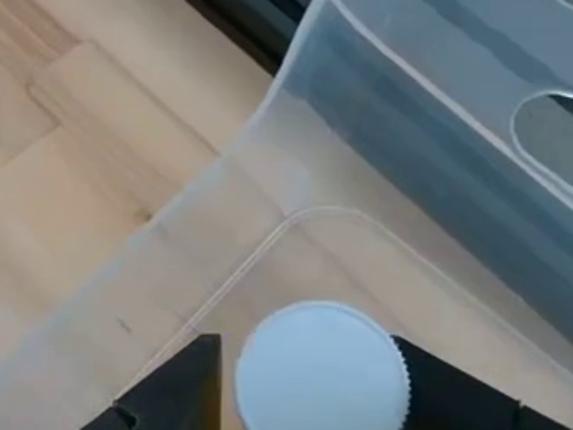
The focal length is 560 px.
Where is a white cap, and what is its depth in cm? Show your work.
Pixel: (322, 380)
Opposite edges: (236, 388), (407, 388)
Apparent size = 407 - 236 = 171 px
True size ≈ 2.3 cm
Depth = focal length · true size / apparent size = 560 · 2.3 / 171 = 7.5 cm
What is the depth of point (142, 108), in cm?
16.9
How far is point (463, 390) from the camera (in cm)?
7.9
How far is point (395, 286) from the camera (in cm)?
15.3
